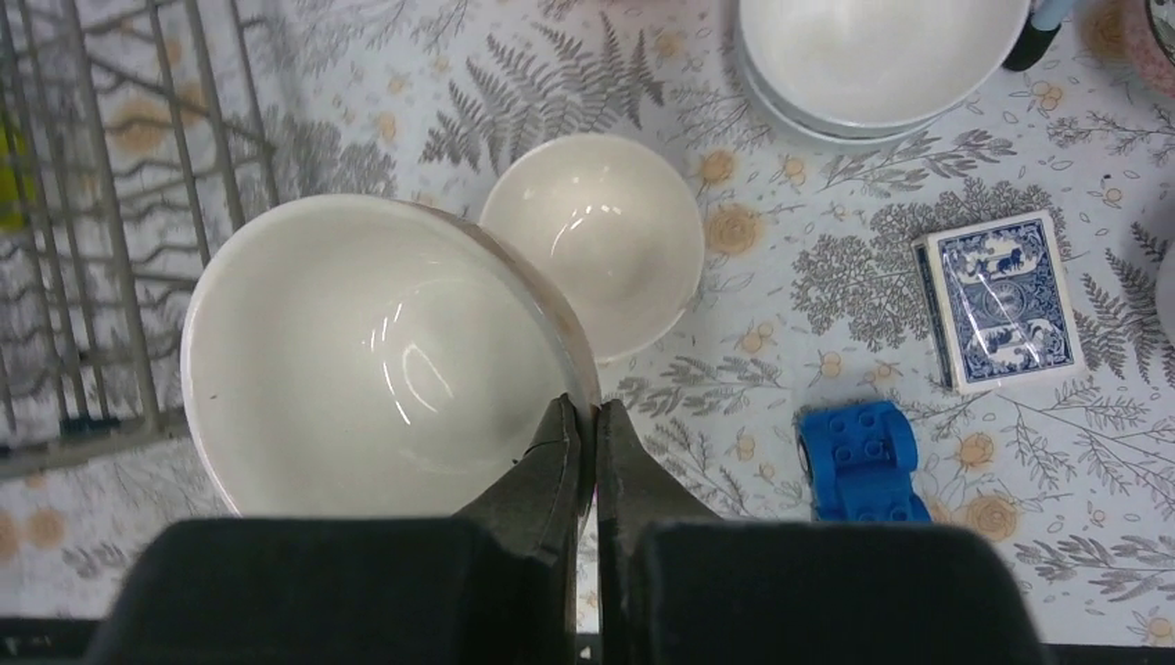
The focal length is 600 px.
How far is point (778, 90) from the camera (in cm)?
27.2
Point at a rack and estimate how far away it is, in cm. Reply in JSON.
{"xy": [132, 128], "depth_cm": 40.4}
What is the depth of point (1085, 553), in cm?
33.2
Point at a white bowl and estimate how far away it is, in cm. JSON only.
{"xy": [589, 207], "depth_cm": 35.1}
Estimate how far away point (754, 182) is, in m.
0.35
